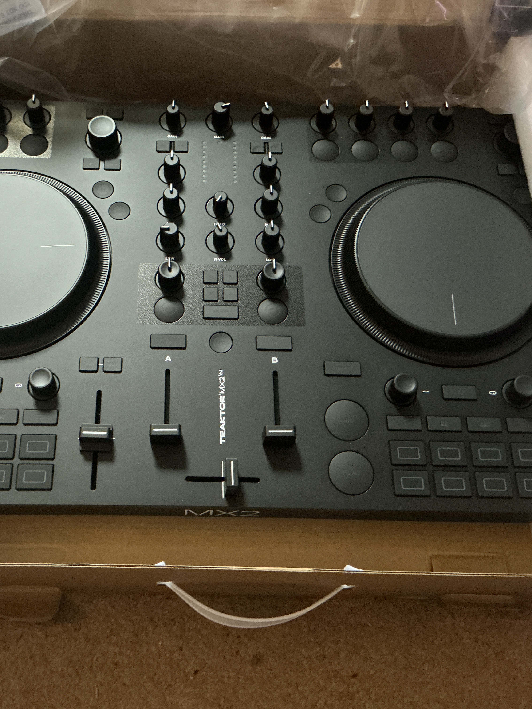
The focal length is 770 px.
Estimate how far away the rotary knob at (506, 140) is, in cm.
55.0
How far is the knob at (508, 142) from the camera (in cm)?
55.0
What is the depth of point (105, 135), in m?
0.540
